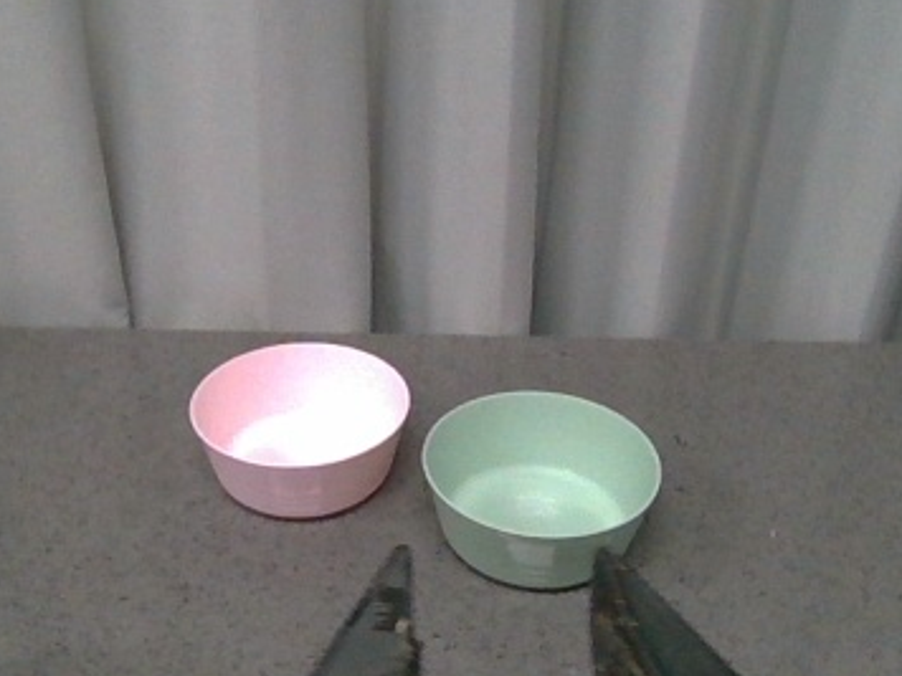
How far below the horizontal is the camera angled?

29°

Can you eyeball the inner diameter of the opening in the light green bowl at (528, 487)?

11.3 centimetres

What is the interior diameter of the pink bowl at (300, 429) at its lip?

11.9 centimetres

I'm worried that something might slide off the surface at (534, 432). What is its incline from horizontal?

68°

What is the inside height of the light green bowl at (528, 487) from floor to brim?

4.4 centimetres

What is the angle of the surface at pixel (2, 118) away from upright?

9°

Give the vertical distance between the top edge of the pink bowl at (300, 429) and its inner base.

4.6 centimetres

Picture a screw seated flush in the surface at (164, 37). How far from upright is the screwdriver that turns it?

88°

